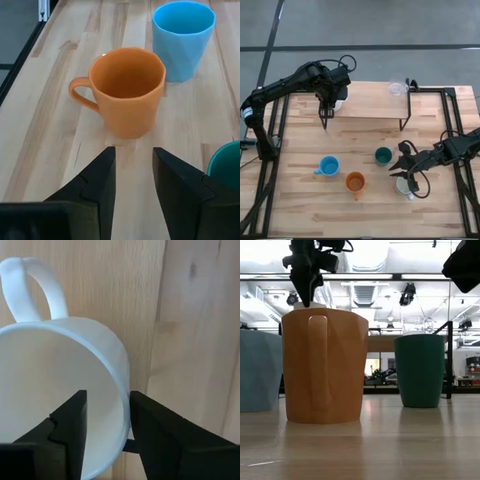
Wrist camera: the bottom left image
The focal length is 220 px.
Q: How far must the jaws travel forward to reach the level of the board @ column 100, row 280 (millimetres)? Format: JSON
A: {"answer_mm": 110}
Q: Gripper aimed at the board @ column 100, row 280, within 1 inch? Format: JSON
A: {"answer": false}
